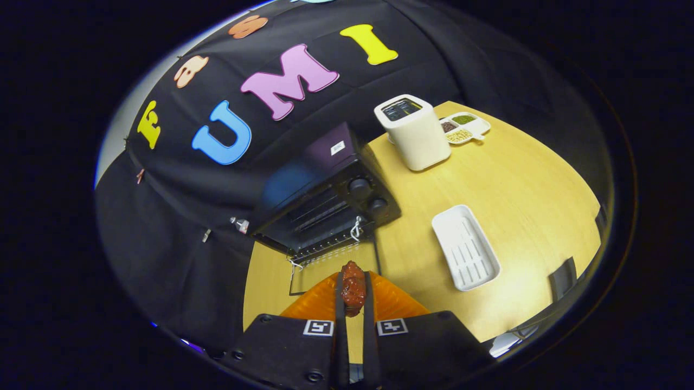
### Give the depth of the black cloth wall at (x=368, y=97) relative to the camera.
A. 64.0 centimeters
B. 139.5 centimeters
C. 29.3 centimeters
A

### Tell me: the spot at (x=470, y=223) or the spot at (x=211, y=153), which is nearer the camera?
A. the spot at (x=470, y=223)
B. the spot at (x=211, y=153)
A

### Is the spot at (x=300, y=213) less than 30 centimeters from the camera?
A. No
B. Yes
A

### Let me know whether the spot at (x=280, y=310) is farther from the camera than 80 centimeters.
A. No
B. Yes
A

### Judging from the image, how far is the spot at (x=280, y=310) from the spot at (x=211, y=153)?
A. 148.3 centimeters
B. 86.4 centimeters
B

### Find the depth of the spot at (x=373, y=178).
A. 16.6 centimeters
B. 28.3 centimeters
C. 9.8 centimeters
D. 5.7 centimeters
B

